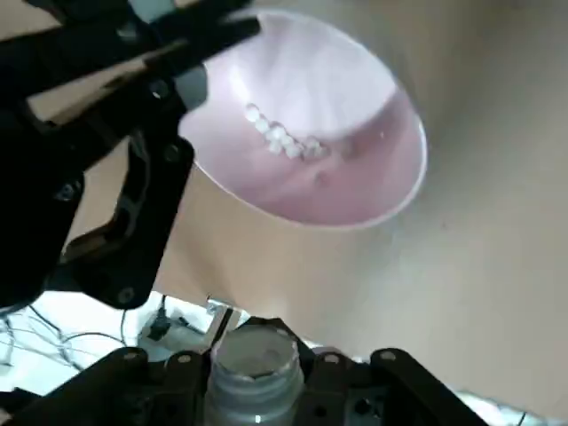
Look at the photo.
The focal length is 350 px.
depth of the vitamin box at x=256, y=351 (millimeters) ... 108
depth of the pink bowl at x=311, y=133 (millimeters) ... 213
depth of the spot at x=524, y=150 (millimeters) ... 332
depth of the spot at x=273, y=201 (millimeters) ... 212
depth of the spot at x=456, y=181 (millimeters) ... 365
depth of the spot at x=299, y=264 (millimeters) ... 486
